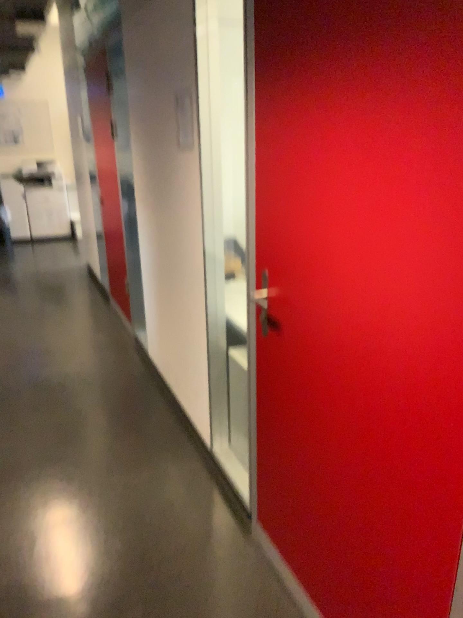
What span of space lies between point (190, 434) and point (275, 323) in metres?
1.23

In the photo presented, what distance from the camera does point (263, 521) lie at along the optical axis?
2.02 metres

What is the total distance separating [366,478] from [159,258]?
1815mm

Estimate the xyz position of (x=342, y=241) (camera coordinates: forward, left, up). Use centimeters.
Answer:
(125, -27, 15)

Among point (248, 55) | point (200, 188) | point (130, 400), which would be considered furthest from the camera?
point (130, 400)

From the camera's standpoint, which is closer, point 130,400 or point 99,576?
point 99,576

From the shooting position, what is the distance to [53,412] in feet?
9.63

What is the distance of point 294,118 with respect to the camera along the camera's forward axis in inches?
53.3

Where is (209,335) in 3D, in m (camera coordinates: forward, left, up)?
(2.35, 0.09, -0.15)

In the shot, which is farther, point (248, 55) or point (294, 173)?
point (248, 55)

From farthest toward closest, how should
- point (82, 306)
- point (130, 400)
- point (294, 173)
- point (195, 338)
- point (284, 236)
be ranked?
point (82, 306), point (130, 400), point (195, 338), point (284, 236), point (294, 173)

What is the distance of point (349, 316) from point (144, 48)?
1879 millimetres

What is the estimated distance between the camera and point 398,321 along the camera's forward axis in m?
1.10

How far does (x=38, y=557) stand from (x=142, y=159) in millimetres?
1902

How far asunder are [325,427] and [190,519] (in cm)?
95

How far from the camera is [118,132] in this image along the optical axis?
3.72 metres

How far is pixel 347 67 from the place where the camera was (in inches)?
44.3

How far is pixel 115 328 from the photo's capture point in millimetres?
4125

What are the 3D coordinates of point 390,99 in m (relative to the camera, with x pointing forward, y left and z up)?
(1.02, -0.32, 0.40)

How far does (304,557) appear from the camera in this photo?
1.74m

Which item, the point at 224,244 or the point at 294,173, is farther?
the point at 224,244

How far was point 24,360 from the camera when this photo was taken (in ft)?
11.8

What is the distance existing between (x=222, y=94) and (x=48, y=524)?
1.87 meters
